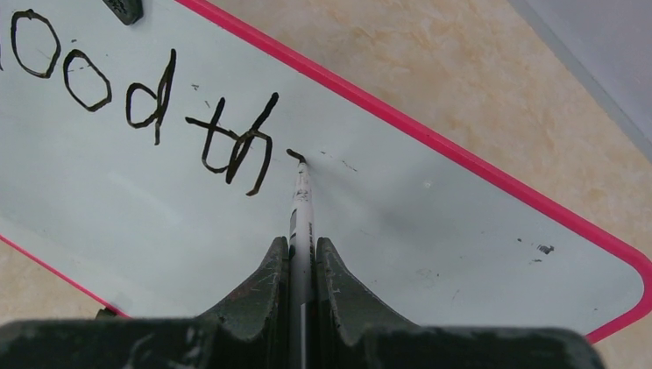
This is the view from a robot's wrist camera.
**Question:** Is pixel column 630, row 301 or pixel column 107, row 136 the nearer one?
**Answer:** Pixel column 630, row 301.

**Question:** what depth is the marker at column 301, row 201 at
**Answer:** 16 cm.

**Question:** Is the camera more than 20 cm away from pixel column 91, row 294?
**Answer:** Yes.

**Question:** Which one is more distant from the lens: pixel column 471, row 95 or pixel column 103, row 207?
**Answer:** Pixel column 471, row 95.

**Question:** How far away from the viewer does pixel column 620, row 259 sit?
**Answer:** 16 cm.

